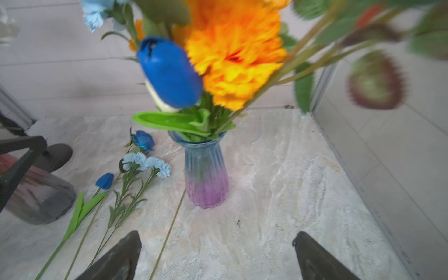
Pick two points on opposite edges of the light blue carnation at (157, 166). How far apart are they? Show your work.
Physical size: about 7.6 cm
Endpoints: (146, 158), (170, 175)
Apparent size = sqrt((170 - 146)^2 + (175 - 158)^2) = 29 px
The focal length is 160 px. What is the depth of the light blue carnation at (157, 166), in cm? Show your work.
Distance from the camera = focal length * physical size / apparent size = 160 * 7.6 / 29 = 41.9 cm
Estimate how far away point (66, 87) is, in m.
0.60
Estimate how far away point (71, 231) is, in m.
0.36
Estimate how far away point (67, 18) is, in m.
0.46
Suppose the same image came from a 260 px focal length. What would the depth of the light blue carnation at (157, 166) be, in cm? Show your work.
Distance from the camera = focal length * physical size / apparent size = 260 * 7.6 / 29 = 68.1 cm
